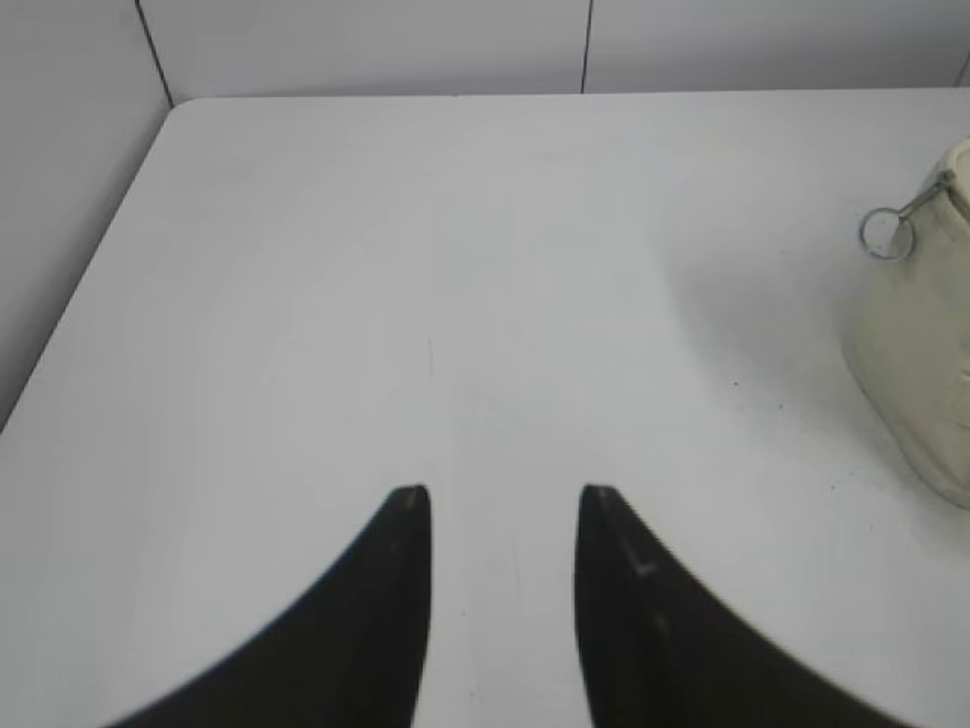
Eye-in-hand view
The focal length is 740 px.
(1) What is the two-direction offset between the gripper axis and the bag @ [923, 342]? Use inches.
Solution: Aligning the claw with the bag @ [923, 342] in the gripper's frame takes 8.7 in to the right and 2.6 in down.
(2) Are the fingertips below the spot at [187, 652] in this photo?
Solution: No.
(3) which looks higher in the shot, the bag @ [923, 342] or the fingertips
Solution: The bag @ [923, 342] is higher in the shot.
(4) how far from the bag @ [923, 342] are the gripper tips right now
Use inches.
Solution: Right now, the bag @ [923, 342] is 13.6 in from the gripper tips.
